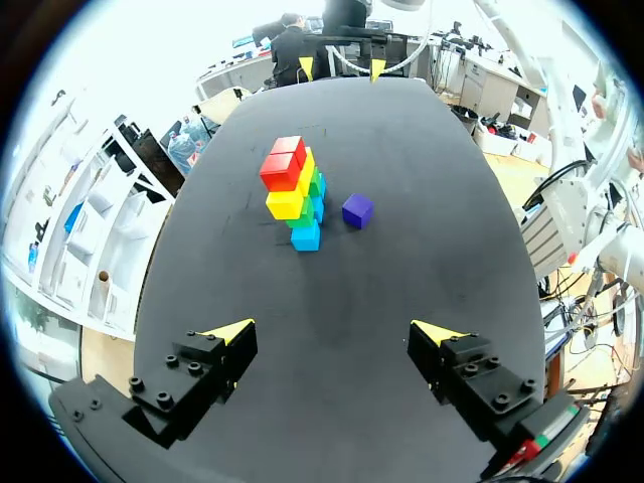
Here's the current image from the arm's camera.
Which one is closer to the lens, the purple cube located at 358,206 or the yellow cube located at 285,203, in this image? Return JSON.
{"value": "yellow cube"}
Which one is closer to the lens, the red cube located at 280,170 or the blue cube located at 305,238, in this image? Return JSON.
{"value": "red cube"}
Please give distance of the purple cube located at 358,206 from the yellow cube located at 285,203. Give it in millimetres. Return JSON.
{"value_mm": 102}
